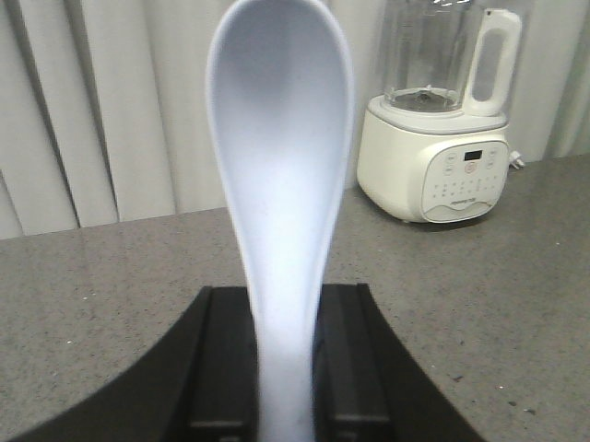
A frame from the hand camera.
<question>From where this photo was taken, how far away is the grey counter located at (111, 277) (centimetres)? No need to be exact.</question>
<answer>I'd estimate 64 centimetres.</answer>
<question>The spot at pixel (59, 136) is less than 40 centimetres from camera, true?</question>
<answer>No</answer>
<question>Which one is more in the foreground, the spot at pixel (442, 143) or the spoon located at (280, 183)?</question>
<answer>The spoon located at (280, 183) is closer.</answer>
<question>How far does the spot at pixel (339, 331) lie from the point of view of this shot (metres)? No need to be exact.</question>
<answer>I'd say 0.10 metres.</answer>
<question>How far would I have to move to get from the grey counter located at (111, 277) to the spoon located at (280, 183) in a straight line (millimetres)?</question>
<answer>Roughly 590 millimetres in a straight line.</answer>
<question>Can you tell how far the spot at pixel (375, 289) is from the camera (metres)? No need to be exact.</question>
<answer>0.61 metres from the camera.</answer>
